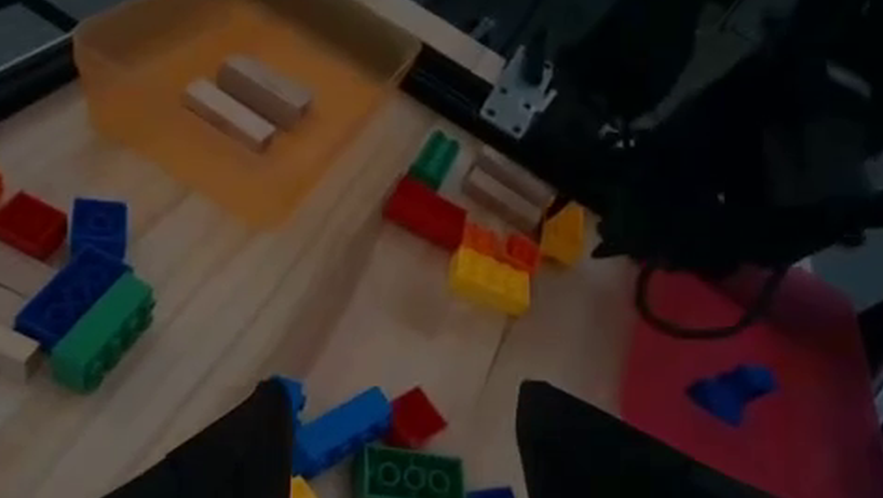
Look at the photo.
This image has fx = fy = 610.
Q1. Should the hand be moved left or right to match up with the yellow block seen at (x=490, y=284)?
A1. right

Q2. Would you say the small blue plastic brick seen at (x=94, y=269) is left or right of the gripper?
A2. left

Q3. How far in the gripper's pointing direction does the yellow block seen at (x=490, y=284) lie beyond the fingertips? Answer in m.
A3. 0.356

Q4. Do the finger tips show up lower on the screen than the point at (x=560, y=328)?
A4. yes

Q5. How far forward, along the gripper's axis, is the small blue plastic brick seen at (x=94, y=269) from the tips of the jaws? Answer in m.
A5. 0.242

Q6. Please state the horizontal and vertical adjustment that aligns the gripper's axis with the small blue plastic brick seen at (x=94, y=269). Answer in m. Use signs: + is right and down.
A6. [-0.164, 0.043]

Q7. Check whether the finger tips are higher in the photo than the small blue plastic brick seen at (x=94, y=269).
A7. no

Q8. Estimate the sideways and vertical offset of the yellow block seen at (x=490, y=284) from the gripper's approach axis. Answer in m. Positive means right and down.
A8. [0.094, 0.088]

